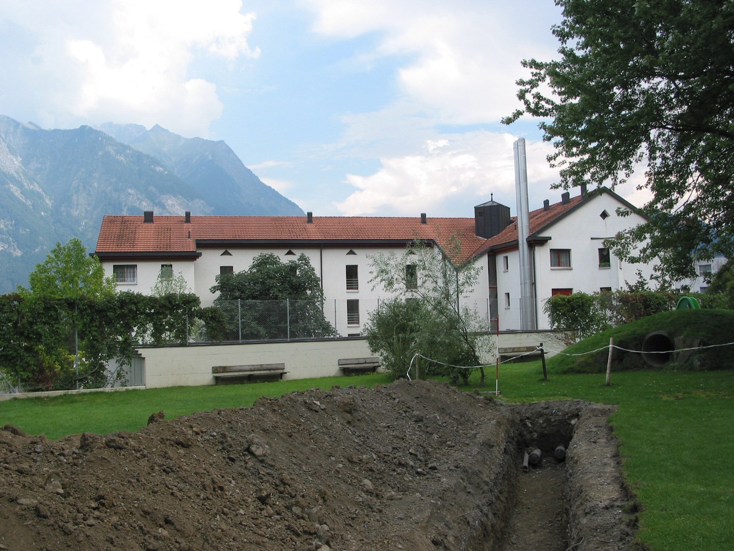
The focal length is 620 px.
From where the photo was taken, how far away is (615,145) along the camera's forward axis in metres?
13.6

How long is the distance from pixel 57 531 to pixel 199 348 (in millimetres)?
17395

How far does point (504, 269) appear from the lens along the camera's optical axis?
40125 mm

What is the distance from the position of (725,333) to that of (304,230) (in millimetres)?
29411

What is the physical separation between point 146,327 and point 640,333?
15.5 meters

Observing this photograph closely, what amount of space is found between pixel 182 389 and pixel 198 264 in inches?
820

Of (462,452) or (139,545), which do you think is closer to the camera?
(139,545)

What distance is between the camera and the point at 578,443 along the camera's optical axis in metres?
9.99

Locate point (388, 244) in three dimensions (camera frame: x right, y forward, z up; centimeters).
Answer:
(148, 4212, 210)

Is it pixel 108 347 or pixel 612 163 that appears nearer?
pixel 612 163

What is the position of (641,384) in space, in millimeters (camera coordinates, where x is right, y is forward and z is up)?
(6606, 14883, -2609)

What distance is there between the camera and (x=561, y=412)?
12.7 meters

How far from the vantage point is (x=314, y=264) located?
1612 inches

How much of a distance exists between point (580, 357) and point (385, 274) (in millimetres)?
6318

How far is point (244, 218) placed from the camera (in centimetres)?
4334

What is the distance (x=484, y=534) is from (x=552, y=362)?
41.2ft

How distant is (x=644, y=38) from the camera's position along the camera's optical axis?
12.5 m

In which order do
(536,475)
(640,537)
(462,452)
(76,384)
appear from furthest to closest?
(76,384)
(536,475)
(462,452)
(640,537)

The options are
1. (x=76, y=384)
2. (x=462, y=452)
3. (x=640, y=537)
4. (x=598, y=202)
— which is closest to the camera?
(x=640, y=537)

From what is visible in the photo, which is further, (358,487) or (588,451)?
(588,451)

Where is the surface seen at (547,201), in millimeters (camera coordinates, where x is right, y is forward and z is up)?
(12968, 44594, 5350)

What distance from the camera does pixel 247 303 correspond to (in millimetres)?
22531

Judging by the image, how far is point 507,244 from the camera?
38.6 metres
